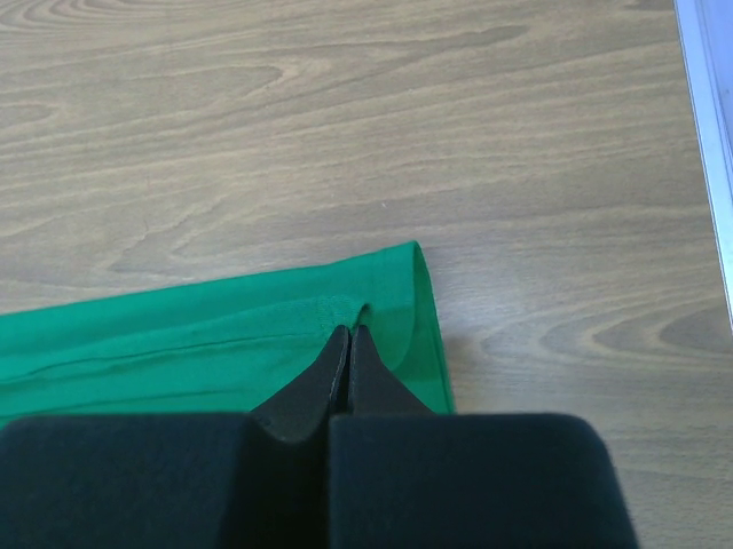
Is point (526, 320) less than 20 in from the camera?

Yes.

Give me the range from the camera to point (628, 442). Answer in inches.

7.6 in.

What's the distance to point (129, 361) from the camera position in inches?

9.4 in.

Tell me how far into the scene point (464, 105) sits, measured from the camera. Answer in inches.

9.3 in.

From this vantage point, how far off is point (226, 122) in inches?

10.2 in.

Give me the depth of point (99, 162). Answer in inches.

10.6 in.

Report the point-to-point distance between point (99, 162) and point (526, 320). Answer in inches.

10.1 in.

Range to point (192, 168) in inches?

10.1 in.

